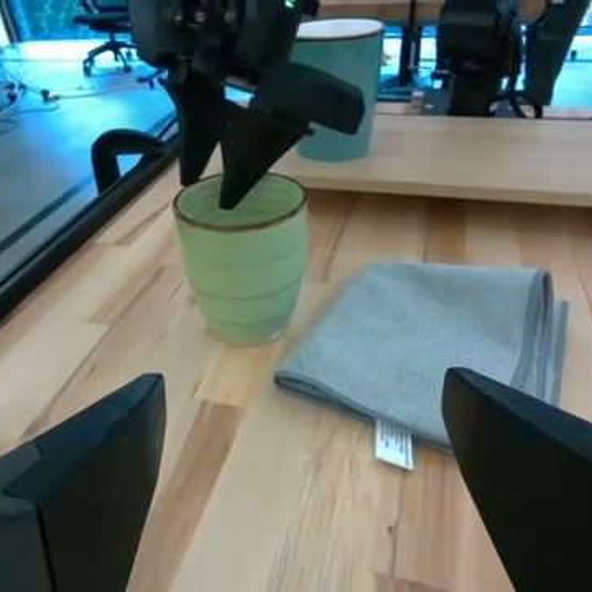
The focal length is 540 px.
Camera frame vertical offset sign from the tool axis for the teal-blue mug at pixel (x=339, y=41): Up
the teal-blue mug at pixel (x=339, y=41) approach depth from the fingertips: 415 millimetres
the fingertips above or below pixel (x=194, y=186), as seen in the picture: Below
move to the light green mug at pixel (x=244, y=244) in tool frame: Left 16 millimetres; down 22 millimetres; forward 218 millimetres
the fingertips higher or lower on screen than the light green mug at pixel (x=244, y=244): Lower
